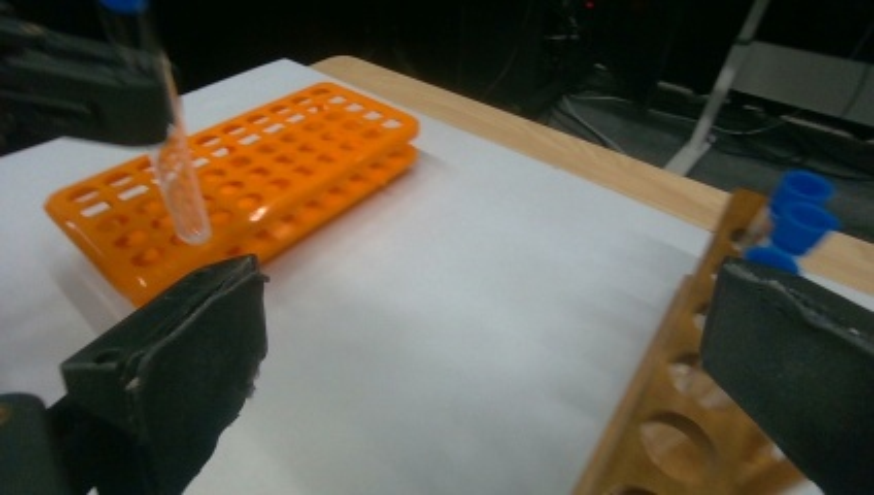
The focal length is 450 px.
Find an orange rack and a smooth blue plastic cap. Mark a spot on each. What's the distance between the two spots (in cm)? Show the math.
Orange rack: at (295, 159), depth ≈ 32.7 cm
Smooth blue plastic cap: at (804, 221), depth ≈ 16.6 cm
Gap in the image plane ≈ 24.6 cm
Depth gap = 32.7 - 16.6 = 16.1 cm
Distance = √(gap in the image plane² + depth gap²) = √(24.6² + 16.1²) = 29.4 cm
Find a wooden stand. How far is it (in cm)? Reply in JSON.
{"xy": [683, 446], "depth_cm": 14.3}
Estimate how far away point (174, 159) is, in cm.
16.1
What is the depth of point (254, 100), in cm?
49.8
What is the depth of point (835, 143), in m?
1.65
